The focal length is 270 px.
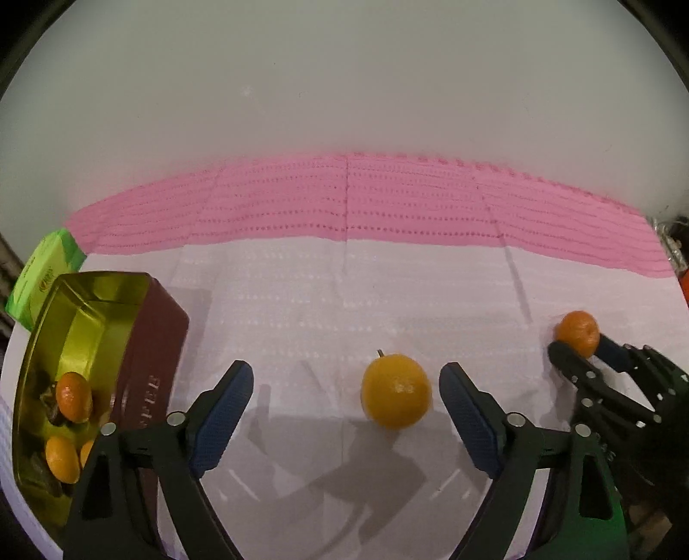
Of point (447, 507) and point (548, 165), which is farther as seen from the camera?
point (548, 165)

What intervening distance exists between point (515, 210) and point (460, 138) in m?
0.11

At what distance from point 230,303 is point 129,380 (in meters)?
0.10

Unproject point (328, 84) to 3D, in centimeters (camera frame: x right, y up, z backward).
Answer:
(-1.6, 22.5, -22.4)

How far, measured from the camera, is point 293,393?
0.500ft

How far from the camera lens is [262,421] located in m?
0.14

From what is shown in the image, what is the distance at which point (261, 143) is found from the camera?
0.932 ft

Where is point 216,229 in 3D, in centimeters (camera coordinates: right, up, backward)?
(-12.2, 5.9, -23.0)

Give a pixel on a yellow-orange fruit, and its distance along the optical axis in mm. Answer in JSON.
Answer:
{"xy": [396, 391], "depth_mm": 123}

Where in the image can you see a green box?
(43, 272)

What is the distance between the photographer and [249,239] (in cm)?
22.1

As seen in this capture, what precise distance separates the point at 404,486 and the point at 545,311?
0.580ft

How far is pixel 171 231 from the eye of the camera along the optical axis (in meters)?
0.23

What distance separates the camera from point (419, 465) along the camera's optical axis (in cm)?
12.8

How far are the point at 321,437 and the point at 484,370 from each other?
11.4cm

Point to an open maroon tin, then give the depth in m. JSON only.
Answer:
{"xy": [151, 345], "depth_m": 0.133}

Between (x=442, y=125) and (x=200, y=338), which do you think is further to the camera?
(x=442, y=125)

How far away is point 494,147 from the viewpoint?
272mm

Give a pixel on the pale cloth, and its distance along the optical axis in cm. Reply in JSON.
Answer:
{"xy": [302, 310], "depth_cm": 18.2}

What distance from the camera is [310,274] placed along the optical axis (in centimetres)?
19.8
